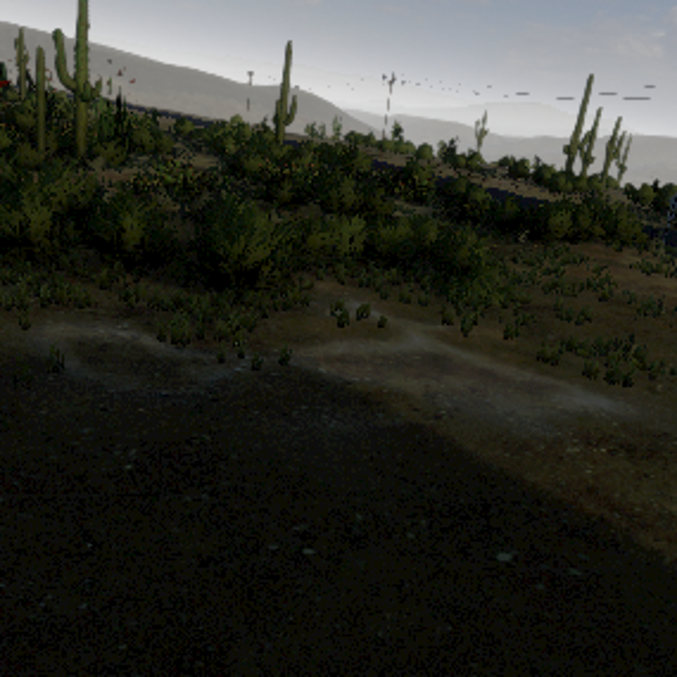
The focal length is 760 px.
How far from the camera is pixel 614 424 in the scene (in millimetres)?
12024

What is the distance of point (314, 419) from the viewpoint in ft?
35.1

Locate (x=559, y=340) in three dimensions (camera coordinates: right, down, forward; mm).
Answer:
(4828, 77, 16555)

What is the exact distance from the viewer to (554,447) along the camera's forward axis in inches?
421

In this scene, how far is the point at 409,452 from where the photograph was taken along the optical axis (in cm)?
991

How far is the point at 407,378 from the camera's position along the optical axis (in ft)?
43.4

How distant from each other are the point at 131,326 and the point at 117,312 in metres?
1.04

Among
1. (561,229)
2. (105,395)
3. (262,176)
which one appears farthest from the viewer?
(262,176)

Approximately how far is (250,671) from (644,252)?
31.0 metres

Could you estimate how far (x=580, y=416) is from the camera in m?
12.2

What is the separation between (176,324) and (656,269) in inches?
823

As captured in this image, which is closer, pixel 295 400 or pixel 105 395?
pixel 105 395

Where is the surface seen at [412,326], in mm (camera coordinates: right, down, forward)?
(1651, -231, 17024)

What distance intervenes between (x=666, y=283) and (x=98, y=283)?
63.4ft

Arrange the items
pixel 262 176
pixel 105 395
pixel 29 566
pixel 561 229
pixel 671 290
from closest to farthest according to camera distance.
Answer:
1. pixel 29 566
2. pixel 105 395
3. pixel 671 290
4. pixel 561 229
5. pixel 262 176

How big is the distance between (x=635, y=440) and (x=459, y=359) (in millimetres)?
4254

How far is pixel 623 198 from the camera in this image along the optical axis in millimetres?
79335

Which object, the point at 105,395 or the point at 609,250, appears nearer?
the point at 105,395

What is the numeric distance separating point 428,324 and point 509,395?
4707 mm

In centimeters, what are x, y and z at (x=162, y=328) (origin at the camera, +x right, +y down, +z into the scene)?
(-304, -13, 1340)

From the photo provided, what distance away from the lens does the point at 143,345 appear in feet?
43.0

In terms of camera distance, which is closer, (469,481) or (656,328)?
(469,481)

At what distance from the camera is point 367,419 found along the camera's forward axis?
1094cm
